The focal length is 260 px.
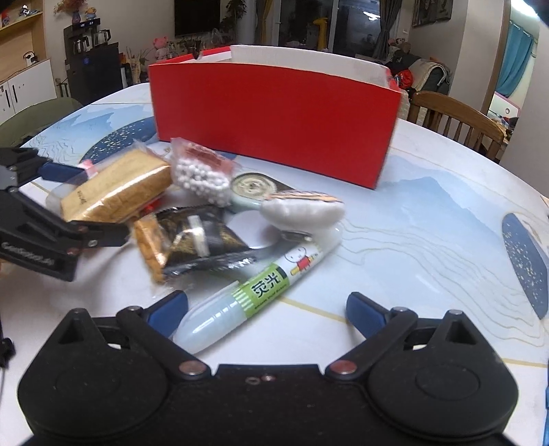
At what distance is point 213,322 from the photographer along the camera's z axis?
0.124 m

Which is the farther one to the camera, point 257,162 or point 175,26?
point 175,26

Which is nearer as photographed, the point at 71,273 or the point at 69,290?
the point at 71,273

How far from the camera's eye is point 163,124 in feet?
0.918

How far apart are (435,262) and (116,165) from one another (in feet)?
0.957

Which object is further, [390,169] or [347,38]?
[347,38]

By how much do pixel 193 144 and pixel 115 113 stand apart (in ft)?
1.142

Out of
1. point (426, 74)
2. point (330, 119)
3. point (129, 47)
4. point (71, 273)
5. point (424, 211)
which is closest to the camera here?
point (71, 273)

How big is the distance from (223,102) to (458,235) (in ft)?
0.902

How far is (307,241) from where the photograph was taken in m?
0.167

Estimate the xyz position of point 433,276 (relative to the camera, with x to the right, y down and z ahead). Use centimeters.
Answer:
(13.2, 3.4, 17.3)

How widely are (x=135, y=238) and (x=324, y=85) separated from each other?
0.200 metres

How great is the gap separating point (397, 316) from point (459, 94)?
6.668ft

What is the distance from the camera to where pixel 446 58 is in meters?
1.283

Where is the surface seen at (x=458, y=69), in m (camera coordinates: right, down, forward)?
(1.317, -1.148, 1.117)

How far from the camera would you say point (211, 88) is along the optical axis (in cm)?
22.3

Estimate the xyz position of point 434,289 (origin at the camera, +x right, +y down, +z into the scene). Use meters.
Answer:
(0.128, 0.043, 0.165)

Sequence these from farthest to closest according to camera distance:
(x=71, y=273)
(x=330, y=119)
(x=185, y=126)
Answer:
(x=185, y=126)
(x=330, y=119)
(x=71, y=273)

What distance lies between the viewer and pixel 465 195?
10.33 inches

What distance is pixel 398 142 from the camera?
343 mm

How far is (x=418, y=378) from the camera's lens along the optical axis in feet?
0.155

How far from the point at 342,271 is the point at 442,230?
128mm

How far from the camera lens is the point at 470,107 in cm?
66.7
